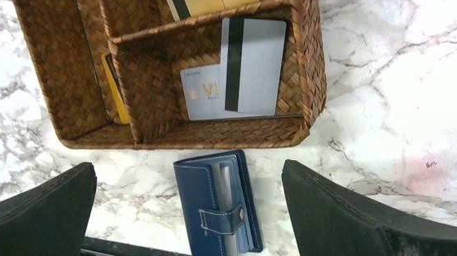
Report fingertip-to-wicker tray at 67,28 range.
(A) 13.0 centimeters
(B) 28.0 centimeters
B

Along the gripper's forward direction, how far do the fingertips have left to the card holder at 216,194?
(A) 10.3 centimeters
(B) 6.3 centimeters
B

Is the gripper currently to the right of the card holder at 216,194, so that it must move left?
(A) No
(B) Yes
A

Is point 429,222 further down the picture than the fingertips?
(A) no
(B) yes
B

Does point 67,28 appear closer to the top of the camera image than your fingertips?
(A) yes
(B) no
A

